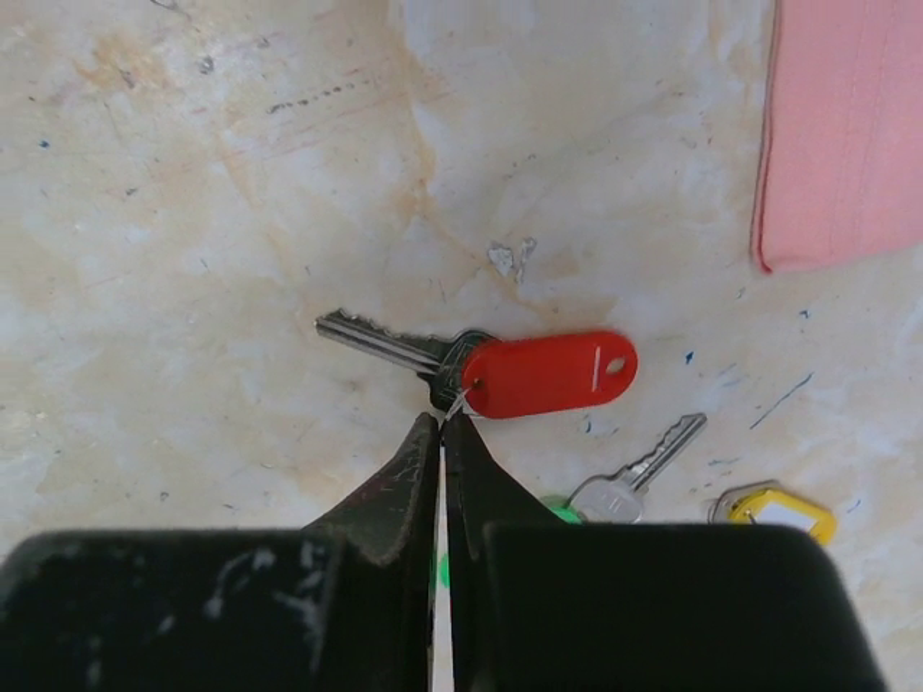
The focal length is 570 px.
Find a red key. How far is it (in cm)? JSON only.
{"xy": [568, 371], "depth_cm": 14.9}
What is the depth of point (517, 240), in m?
0.135
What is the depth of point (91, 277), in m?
0.123
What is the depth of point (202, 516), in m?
0.157
